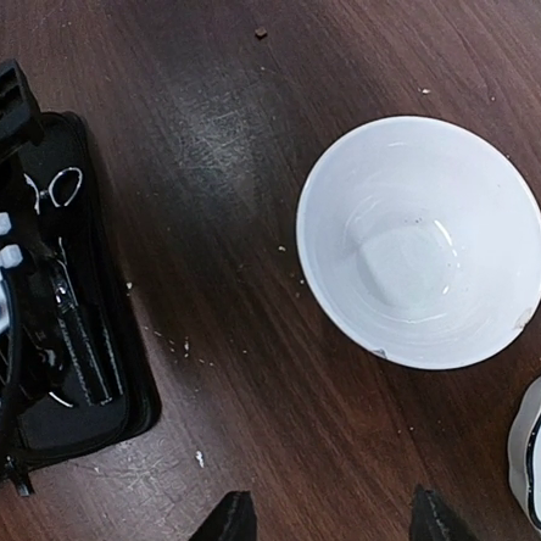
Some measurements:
- In photo terms, if a rope tied to the black case near [56, 433] is pulled leftwards, does the black case near [56, 433] move away from the centre or toward the centre?
- away from the centre
- Would the black case near [56, 433] be on the right or left hand side of a person looking over the camera's shoulder?
- left
